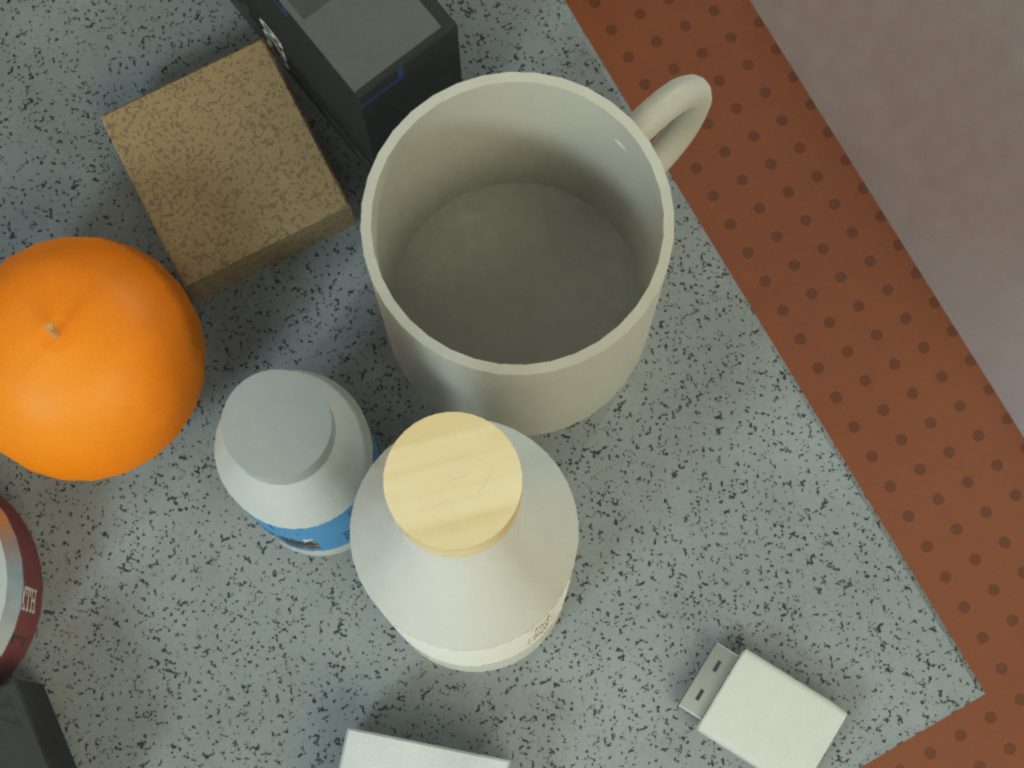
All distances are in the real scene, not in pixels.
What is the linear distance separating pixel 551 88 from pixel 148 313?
142 millimetres

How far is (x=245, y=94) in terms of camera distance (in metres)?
0.661

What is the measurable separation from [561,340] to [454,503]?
0.244 m

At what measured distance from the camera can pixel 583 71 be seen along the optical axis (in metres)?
0.688

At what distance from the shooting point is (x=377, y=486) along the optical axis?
50.3 centimetres

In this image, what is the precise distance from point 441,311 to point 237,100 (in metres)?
0.098

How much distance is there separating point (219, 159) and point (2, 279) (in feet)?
0.284

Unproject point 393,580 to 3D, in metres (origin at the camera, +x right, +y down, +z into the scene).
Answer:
(-0.030, 0.049, 0.497)

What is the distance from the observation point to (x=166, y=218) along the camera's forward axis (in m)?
0.653

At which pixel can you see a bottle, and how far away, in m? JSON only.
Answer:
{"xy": [295, 457], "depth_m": 0.536}

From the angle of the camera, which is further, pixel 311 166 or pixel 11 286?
pixel 311 166

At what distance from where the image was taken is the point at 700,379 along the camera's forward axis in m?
0.668

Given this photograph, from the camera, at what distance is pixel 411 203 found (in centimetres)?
63.9

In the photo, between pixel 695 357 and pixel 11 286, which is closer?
pixel 11 286

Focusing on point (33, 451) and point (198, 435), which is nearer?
point (33, 451)

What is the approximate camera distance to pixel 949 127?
1.192 metres

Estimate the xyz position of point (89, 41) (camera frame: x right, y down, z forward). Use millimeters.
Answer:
(-147, -119, 691)

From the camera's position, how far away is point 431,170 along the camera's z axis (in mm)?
629
